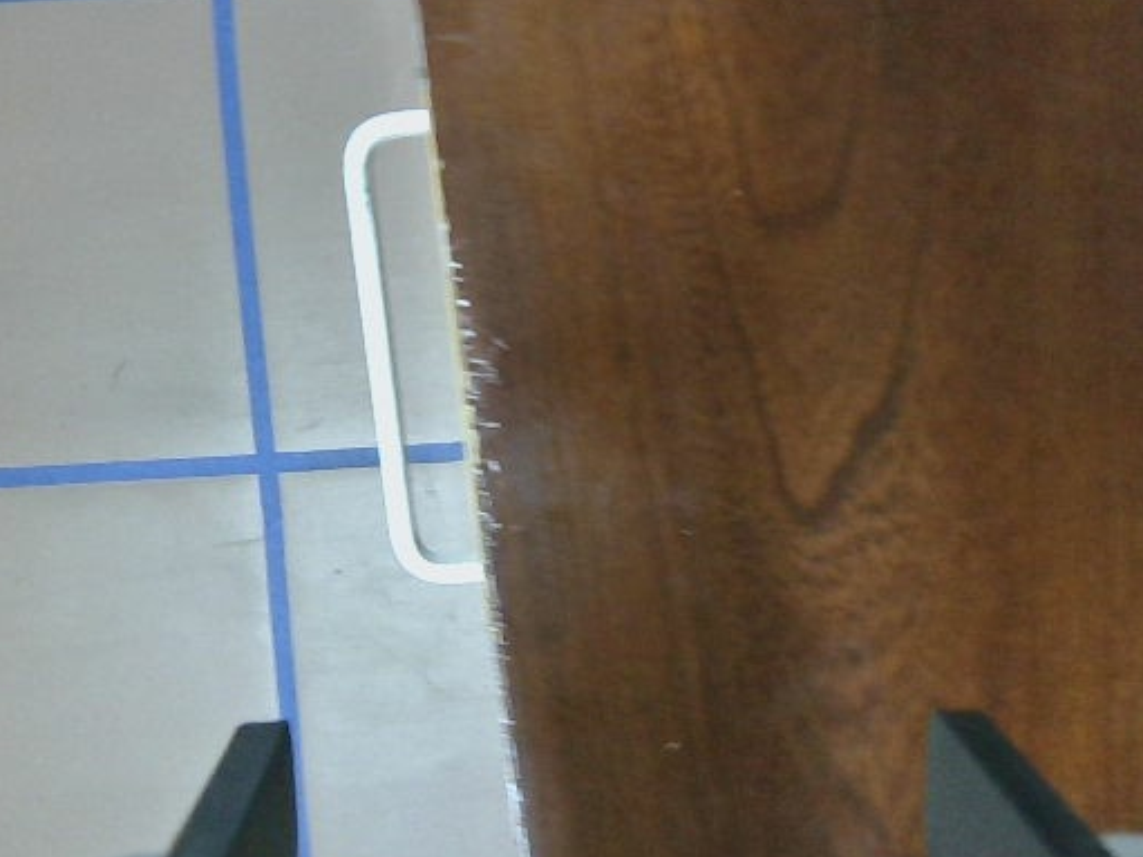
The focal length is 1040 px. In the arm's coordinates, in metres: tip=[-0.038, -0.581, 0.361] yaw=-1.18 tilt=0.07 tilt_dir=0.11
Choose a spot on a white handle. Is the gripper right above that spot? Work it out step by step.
White handle: at (405, 540)
Where the gripper would land: (558, 529)
Error right in the image ≈ -0.071 m
Error up in the image ≈ -0.048 m
Image right, in the arm's axes = (cos(yaw), sin(yaw)) = (cos(-1.18), sin(-1.18)) = (0.381, -0.925)
Image up, in the arm's axes = (-sin(yaw), cos(yaw)) = (0.925, 0.381)
Move = error right × image right + error up × image up = -0.071 × (0.381, -0.925) + (-0.048) × (0.925, 0.381) = (-0.071, 0.047) m
New position = tip + move = (-0.038, -0.581) + (-0.071, 0.047) = (-0.109, -0.534) m
Distance to move = √((-0.071)² + 0.047²) = 0.085 m
Lined up (within 0.02 m)? 0.085 ≥ 0.02, so no
